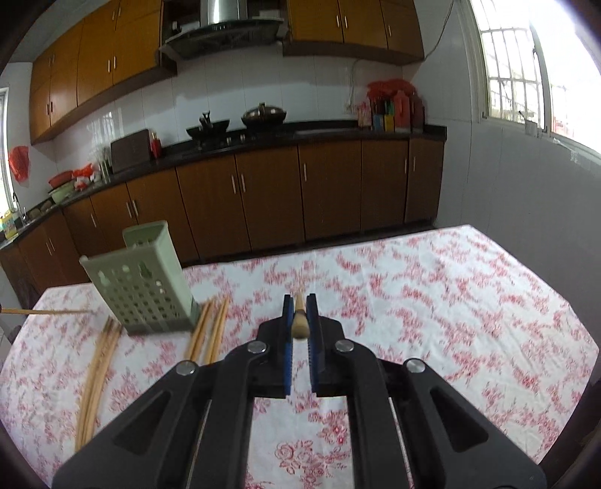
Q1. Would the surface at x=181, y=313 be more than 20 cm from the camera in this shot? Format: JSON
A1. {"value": true}

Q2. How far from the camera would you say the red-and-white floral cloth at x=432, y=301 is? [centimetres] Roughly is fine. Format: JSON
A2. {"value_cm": 29}

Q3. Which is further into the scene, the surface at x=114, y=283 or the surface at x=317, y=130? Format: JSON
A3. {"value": "surface at x=317, y=130"}

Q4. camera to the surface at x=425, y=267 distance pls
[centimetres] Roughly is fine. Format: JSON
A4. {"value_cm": 36}

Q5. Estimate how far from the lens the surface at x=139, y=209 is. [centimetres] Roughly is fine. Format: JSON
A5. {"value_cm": 121}

